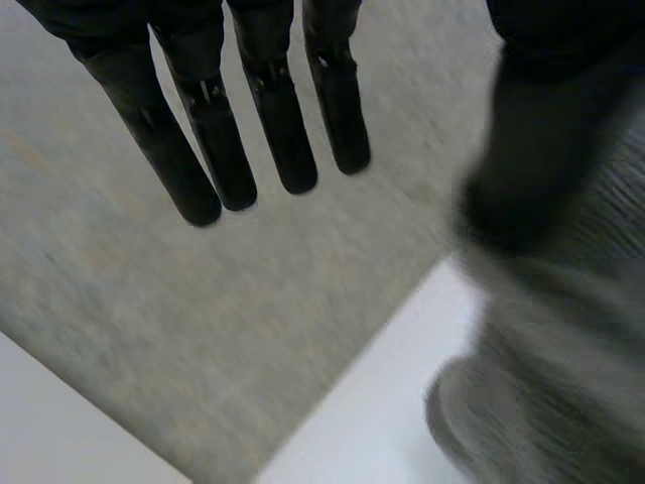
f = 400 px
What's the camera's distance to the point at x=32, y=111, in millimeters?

591

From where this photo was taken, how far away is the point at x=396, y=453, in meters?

0.414

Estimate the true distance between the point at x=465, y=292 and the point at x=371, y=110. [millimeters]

336

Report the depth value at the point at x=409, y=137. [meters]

0.673

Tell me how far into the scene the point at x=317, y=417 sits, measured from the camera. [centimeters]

61.9

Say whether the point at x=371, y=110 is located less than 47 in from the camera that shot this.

yes

